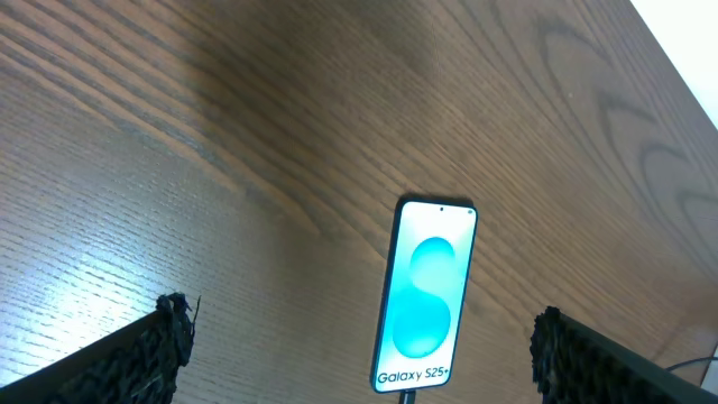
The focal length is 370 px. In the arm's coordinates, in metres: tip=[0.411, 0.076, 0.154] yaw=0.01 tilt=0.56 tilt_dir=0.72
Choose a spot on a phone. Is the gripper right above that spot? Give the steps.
Phone: at (434, 222)
Spot straight below the gripper: (253, 230)
Error right in the picture ≈ 0.137 m
Error up in the picture ≈ -0.001 m
Picture right, in the arm's axes = (cos(yaw), sin(yaw)) = (cos(0.01), sin(0.01)) = (1.000, 0.010)
Picture up, in the arm's axes = (-sin(yaw), cos(yaw)) = (-0.010, 1.000)
Move = error right × picture right + error up × picture up = 0.137 × (1.000, 0.010) + (-0.001) × (-0.010, 1.000) = (0.137, 0.000) m
Target = tip + move = (0.411, 0.076) + (0.137, 0.000) = (0.548, 0.076) m
Distance to move = √(0.137² + 0.000²) = 0.137 m
Lined up (within 0.02 m)? 0.137 ≥ 0.02, so no
